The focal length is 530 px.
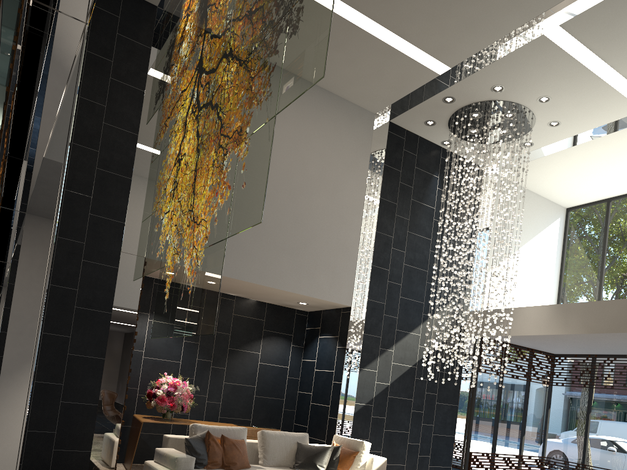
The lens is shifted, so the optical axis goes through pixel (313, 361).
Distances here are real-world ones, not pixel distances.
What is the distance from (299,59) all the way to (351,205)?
579cm

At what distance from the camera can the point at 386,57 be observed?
704 centimetres

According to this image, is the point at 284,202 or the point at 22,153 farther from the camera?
the point at 284,202

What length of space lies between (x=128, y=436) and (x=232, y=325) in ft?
7.72

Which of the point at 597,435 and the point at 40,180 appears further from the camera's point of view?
the point at 597,435

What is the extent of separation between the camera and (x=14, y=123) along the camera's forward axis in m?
2.06

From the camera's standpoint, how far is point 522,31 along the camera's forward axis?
6246mm

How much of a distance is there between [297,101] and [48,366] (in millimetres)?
5033

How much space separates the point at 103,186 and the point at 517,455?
861cm

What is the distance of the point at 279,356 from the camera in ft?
29.8

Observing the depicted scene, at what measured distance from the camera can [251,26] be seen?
10.5ft

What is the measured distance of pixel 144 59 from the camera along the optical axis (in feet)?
21.4

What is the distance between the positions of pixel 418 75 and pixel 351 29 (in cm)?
125

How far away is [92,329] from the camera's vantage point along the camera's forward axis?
628 centimetres

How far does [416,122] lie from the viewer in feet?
28.0

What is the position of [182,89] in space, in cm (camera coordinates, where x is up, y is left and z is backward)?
(228, 110, -441)

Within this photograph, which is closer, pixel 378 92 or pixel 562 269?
pixel 378 92

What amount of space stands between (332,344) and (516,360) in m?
4.03

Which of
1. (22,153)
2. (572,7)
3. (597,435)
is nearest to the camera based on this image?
(22,153)

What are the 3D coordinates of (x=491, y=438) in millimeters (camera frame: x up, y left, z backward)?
(-1466, -3411, -10089)

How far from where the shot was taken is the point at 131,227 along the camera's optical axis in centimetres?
650

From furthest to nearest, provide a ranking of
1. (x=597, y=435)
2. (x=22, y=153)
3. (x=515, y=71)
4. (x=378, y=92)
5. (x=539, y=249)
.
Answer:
(x=539, y=249)
(x=597, y=435)
(x=378, y=92)
(x=515, y=71)
(x=22, y=153)

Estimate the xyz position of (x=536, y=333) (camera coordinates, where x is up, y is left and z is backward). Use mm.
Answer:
(465, -3713, -8783)
